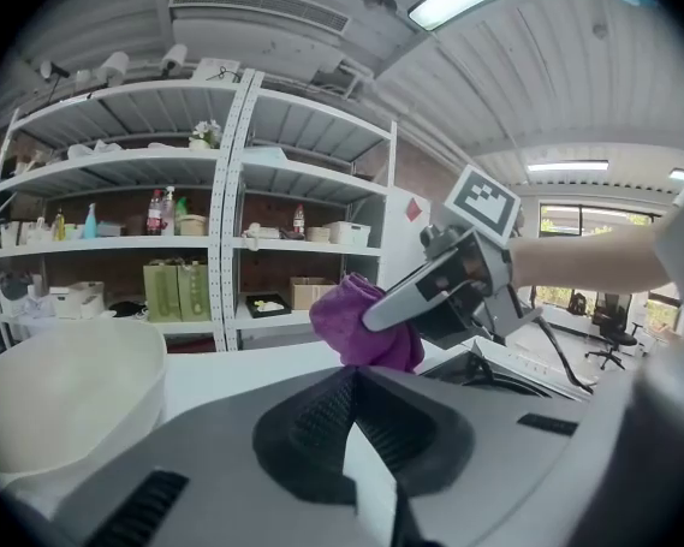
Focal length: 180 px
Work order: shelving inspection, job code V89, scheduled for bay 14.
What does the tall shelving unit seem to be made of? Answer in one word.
Metal
In terms of depth, which comes first from the camera: pixel [274, 303] or the spot located at [506, 374]? Return JSON.
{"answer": "spot located at [506, 374]"}
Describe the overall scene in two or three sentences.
A gripper holds a purple cloth above a white surface, with a large pale container on the left and a second gripper's jaws in the foreground. Behind them, tall grey shelves hold bottles, boxes and bags. On the right, an arm reaches in, and windows and an office chair can be seen farther back.
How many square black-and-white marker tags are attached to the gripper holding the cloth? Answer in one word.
One
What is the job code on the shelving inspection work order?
The job code is V89.
